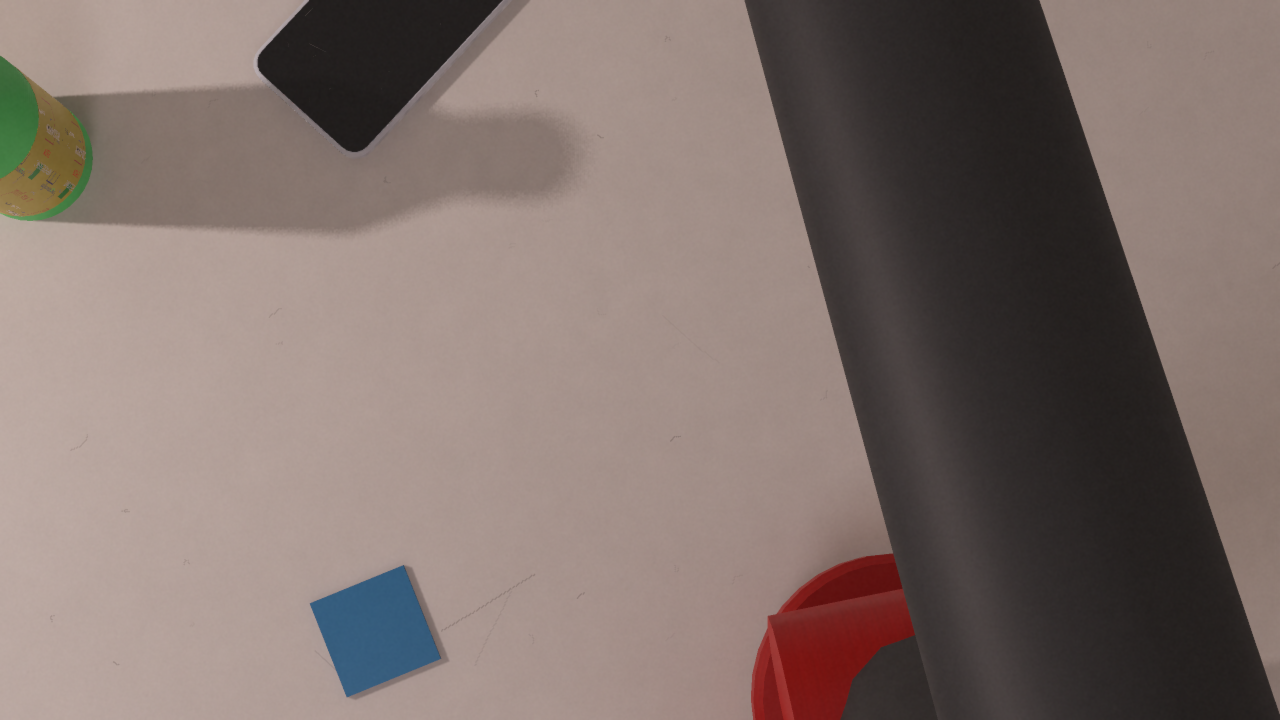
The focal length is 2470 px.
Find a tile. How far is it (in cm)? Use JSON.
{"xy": [375, 631], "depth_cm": 111.8}
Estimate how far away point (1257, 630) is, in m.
1.12
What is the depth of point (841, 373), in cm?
113.1
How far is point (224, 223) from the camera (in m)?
1.14
